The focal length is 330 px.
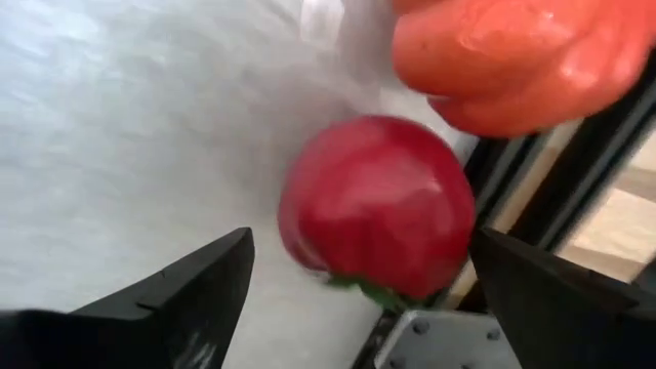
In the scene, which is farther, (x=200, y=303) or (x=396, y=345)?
(x=396, y=345)

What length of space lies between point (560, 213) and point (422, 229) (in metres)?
0.143

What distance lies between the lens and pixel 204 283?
0.248 ft

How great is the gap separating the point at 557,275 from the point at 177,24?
0.454ft

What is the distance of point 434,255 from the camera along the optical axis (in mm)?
96

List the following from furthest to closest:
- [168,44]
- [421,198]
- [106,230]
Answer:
[106,230] > [168,44] > [421,198]

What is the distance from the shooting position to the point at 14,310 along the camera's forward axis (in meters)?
0.156

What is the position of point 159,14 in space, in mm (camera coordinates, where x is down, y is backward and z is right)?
(-61, -117, -61)

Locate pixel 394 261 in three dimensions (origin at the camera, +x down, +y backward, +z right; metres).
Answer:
(0.021, -0.096, 0.018)

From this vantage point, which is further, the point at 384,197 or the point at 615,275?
the point at 615,275

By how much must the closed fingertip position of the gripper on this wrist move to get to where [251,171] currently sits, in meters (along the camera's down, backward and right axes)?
(-0.026, -0.042, -0.047)

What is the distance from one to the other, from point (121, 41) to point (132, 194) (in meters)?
0.061

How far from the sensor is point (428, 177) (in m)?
0.095

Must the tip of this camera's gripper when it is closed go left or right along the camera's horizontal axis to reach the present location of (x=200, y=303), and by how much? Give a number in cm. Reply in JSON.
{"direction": "left", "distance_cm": 4.0}

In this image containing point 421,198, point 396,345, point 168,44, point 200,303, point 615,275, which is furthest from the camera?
point 615,275

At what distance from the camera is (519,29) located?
0.275 feet

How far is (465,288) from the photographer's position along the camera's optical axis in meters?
0.197

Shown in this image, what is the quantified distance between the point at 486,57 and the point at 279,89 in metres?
0.080

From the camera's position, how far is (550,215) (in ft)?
0.636

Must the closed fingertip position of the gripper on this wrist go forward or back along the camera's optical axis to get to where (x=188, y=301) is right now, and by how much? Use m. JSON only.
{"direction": "back", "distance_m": 0.040}

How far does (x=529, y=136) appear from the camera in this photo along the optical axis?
0.161 m

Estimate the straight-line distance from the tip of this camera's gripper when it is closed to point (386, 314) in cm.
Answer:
11.5

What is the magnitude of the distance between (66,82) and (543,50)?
0.506ft

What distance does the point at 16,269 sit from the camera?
0.476 ft

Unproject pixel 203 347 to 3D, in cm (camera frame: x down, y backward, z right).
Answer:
(3.6, -7.6, -2.9)

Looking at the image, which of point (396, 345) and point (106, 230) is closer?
point (106, 230)

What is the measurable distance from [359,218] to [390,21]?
0.286 ft
